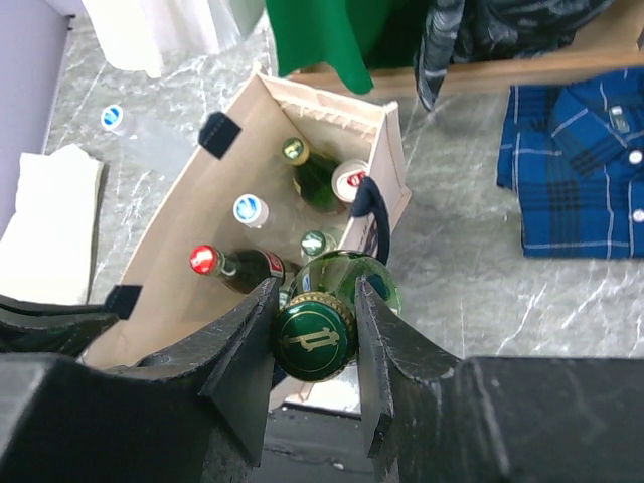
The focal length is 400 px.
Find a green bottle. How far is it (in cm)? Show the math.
Location: (314, 168)
Edge pixels: (294, 182), (335, 168)
Size in the image = sqrt((335 - 294)**2 + (182 - 168)**2) = 43 px
Physical size ~ 5.4 cm
Distance from the camera = focal length * physical size / size in the image = 400 * 5.4 / 43 = 50.2 cm
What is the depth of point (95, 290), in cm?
68.4
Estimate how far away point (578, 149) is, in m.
0.50
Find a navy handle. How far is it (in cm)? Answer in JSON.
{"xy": [369, 201], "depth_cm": 33.3}
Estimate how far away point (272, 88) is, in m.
0.38
